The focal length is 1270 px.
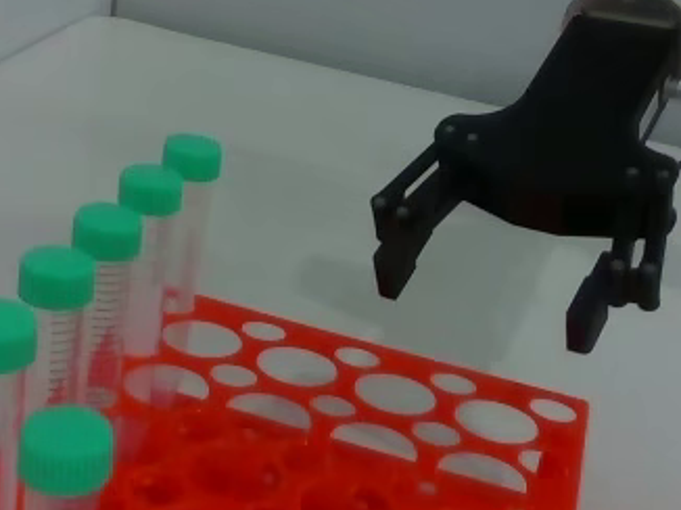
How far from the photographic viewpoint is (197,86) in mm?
848

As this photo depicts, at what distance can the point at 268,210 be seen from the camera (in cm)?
69.3

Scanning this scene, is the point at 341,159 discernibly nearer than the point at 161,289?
No

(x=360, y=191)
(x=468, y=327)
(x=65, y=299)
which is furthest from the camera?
(x=360, y=191)

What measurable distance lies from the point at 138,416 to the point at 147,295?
41mm

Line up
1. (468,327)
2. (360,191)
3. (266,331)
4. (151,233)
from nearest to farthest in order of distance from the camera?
(151,233) < (266,331) < (468,327) < (360,191)

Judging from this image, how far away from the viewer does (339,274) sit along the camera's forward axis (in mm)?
639

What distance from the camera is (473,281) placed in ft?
2.181

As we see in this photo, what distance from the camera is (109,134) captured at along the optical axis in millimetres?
744

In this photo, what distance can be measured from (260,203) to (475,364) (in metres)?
0.174

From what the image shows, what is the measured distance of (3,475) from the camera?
1.081ft

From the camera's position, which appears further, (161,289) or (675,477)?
(675,477)

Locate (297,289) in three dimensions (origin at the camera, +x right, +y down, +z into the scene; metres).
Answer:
(-0.021, 0.017, 0.617)

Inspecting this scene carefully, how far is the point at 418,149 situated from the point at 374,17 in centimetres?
15.2

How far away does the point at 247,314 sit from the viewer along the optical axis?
18.74 inches

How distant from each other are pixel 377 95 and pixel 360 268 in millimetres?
283

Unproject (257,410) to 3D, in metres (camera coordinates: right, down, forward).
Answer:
(-0.029, 0.055, 0.445)

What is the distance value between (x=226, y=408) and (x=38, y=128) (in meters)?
0.360

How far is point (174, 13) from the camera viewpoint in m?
0.957

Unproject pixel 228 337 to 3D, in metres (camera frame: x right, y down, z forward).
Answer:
(-0.046, 0.034, 0.523)

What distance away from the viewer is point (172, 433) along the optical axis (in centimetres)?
40.9

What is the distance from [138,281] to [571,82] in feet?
0.631
